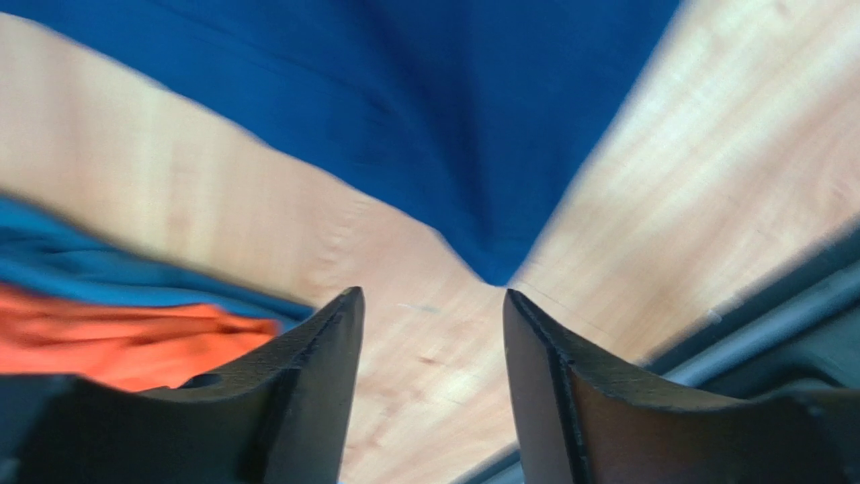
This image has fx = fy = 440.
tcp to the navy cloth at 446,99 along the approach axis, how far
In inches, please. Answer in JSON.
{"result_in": 2.8}
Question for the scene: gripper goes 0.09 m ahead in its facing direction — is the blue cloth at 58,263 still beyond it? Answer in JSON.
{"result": false}
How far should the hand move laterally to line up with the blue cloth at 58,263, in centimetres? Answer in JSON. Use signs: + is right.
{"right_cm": -21.3}
